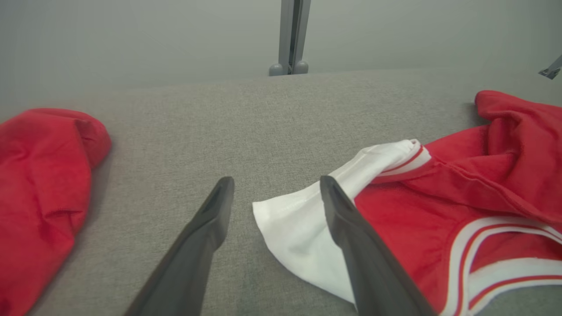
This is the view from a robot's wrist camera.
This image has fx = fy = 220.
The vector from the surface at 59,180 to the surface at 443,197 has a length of 32.7 cm.
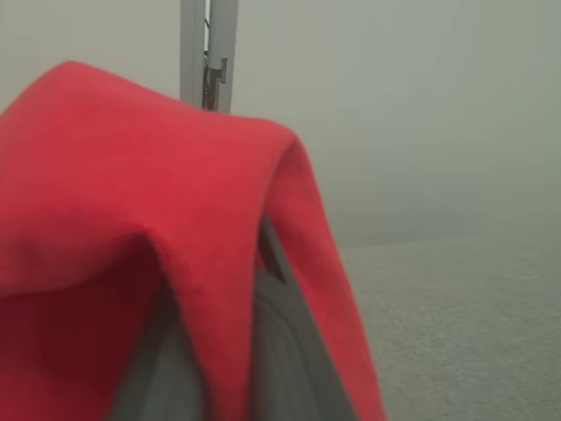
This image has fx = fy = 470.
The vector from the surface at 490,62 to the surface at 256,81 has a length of 37.1 cm.
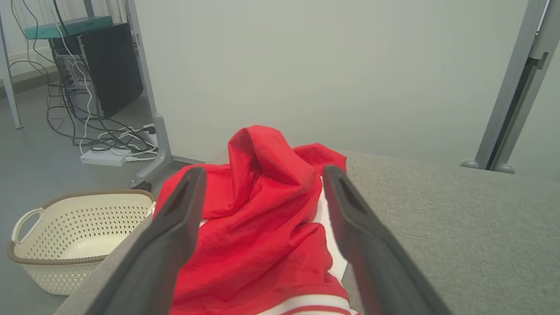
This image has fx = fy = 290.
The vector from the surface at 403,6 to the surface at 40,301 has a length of 107.9 cm.
